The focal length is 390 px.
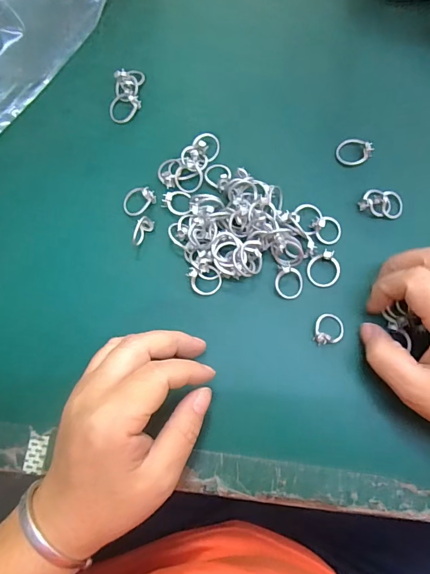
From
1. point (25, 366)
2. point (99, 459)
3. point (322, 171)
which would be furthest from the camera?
point (322, 171)

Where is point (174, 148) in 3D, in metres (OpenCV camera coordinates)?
(-0.031, -0.106, 0.304)

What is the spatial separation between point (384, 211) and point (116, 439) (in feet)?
0.767

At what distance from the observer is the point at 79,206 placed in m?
0.295

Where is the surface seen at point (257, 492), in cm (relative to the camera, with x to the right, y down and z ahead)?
(2.7, 13.0, 25.0)

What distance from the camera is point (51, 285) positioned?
0.932 feet

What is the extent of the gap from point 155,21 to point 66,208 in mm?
174

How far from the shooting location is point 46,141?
308 mm

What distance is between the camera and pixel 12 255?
28.5 cm

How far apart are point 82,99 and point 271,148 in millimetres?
156

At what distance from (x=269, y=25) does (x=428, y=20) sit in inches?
5.25

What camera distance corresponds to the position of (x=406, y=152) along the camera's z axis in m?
0.299

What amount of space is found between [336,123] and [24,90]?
246 mm

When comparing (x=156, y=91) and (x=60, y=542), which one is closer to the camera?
(x=60, y=542)

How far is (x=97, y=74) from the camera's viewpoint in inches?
12.56

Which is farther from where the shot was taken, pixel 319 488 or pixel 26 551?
pixel 319 488

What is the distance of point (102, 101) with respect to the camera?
1.026 feet

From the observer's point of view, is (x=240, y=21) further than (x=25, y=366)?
Yes

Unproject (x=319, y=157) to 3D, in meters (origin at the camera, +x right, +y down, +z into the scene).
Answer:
(0.080, -0.099, 0.303)

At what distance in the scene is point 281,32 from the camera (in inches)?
12.57

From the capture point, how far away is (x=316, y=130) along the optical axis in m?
0.307

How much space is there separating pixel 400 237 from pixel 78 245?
0.775 ft

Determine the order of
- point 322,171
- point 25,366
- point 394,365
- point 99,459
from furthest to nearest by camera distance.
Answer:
point 322,171 > point 25,366 > point 394,365 > point 99,459
